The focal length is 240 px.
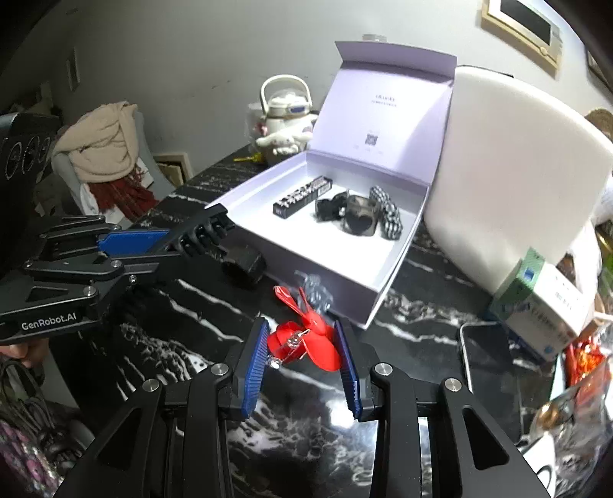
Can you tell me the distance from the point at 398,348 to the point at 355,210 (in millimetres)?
170

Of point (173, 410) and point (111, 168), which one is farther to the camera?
point (111, 168)

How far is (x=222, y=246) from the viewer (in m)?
0.298

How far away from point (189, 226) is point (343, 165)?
293 millimetres

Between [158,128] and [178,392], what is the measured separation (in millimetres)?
1202

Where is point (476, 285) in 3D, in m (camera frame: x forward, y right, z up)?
(0.243, 0.224, -0.031)

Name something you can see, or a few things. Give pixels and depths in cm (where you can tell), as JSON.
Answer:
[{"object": "green-and-white carton", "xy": [544, 307]}, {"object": "clear hair clip", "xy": [316, 289]}, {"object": "open lilac box", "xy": [383, 284], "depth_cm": 18.1}, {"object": "phone", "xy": [487, 356], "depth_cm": 17.1}, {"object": "checked scrunchie", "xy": [389, 215], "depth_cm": 28.9}, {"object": "small red hair clip", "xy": [307, 343], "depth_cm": 9.8}]

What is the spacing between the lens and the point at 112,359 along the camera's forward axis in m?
0.183

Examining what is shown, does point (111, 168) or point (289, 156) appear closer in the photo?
point (289, 156)

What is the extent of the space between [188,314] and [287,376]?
126 mm

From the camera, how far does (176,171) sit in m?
0.923

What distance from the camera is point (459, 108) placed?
20.8 centimetres

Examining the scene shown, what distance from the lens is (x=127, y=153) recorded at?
0.678m

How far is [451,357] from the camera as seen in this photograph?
0.185m

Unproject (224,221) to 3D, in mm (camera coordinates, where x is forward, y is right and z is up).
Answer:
(153, -53, 27)

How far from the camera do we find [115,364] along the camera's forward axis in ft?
0.589

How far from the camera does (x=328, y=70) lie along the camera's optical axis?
1.527 ft

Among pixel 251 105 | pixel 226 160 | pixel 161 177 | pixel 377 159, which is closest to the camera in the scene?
pixel 377 159
